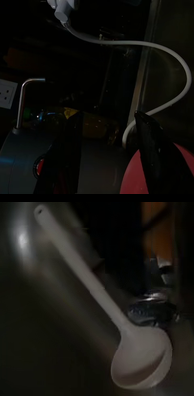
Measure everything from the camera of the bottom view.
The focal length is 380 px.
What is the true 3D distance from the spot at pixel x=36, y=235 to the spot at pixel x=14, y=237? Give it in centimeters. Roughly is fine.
3 centimeters

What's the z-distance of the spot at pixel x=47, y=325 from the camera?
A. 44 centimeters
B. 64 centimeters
A

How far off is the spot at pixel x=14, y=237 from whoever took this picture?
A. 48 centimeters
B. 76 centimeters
A

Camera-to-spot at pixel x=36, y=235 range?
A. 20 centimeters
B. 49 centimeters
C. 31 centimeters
B

